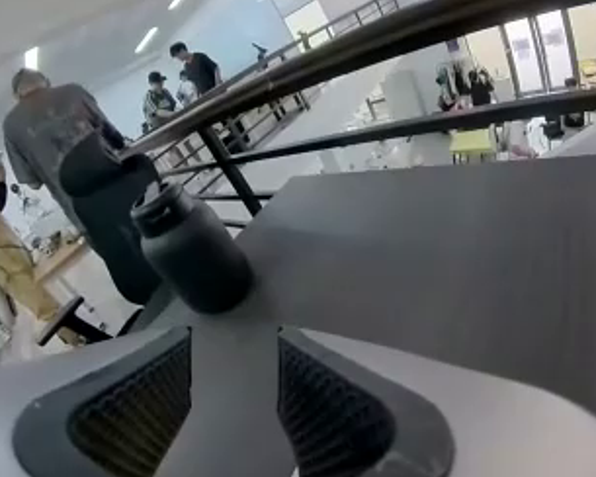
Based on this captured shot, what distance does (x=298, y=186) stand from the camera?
2.109ft

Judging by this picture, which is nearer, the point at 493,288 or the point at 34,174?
the point at 493,288

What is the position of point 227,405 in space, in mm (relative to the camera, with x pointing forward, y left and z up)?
(329, 75, -201)

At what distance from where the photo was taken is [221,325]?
1.430 feet

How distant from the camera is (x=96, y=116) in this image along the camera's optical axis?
1001 mm

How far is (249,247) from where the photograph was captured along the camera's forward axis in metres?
0.558

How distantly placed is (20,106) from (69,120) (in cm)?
25.6

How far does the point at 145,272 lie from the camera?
1.036 metres

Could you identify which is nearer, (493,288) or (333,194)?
(493,288)

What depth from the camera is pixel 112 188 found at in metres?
0.855

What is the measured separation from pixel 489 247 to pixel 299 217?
0.317 metres

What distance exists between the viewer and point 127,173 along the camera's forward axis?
0.818 m

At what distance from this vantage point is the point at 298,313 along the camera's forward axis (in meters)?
0.395

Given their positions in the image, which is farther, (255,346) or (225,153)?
(225,153)

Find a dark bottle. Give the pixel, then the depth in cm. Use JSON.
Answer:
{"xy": [192, 255], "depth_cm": 41.4}

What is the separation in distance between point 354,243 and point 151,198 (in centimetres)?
30.1

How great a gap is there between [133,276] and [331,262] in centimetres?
93.1

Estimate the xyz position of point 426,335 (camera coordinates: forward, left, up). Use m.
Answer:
(0.297, -0.131, -0.098)
